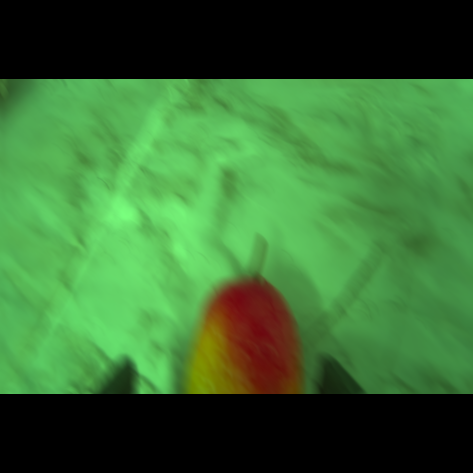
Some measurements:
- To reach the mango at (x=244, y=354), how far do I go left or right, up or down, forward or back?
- right: 0.6 centimeters, then up: 1.5 centimeters, then back: 0.6 centimeters
